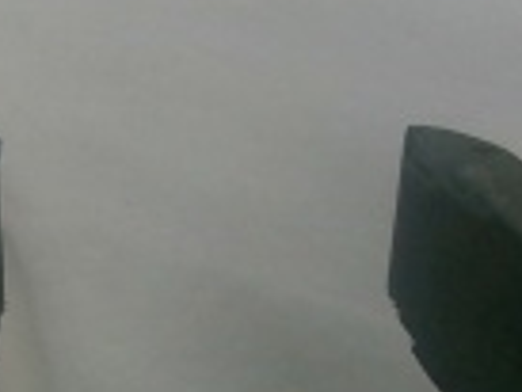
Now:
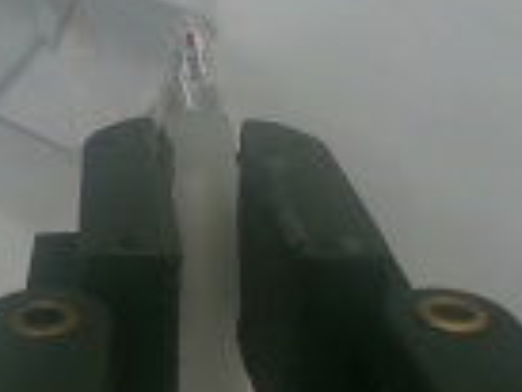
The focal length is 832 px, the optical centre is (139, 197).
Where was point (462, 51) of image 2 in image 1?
out of view
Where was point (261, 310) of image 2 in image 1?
on the gripper
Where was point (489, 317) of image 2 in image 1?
on the gripper
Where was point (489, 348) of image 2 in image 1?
on the gripper
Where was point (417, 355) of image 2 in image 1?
on the gripper
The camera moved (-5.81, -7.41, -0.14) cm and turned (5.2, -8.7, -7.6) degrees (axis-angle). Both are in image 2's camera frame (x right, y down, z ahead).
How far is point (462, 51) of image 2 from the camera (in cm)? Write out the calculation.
In image 1: out of view, so can't triangulate
Depth by eye ~ 22.2 cm
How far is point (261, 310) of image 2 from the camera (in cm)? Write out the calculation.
In image 1: it moves with the camera, so can't triangulate
Depth by eye ~ 8.9 cm
